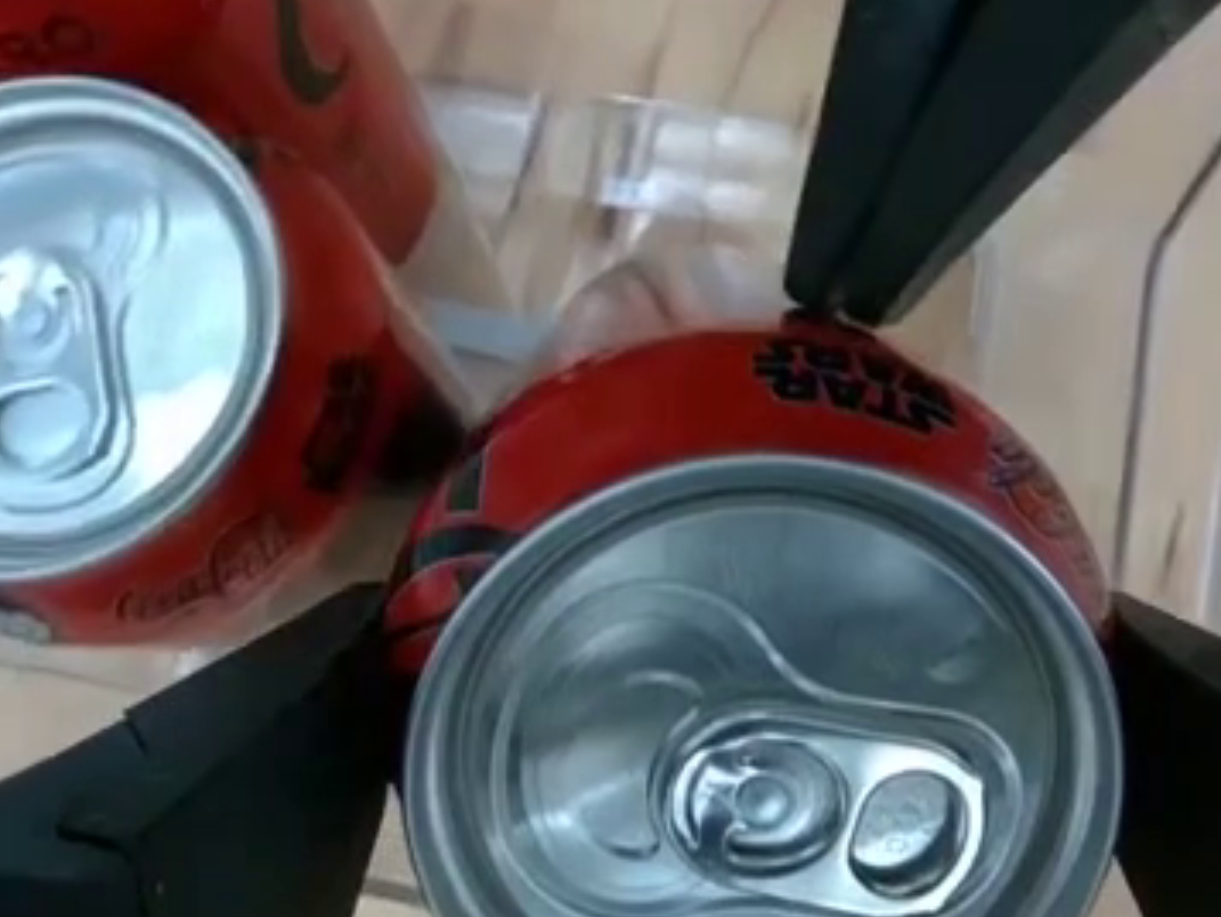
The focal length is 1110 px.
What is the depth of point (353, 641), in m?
0.092
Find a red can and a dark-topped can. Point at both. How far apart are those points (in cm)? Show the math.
Red can: pixel (107, 384), depth ≈ 11.1 cm
Dark-topped can: pixel (760, 768), depth ≈ 8.2 cm
Gap across the image ≈ 6.9 cm
Depth gap = 11.1 - 8.2 = 2.9 cm
Distance = √(gap across the image² + depth gap²) = √(6.9² + 2.9²) = 7.5 cm
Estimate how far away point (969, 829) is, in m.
0.083
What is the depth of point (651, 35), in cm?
25.7
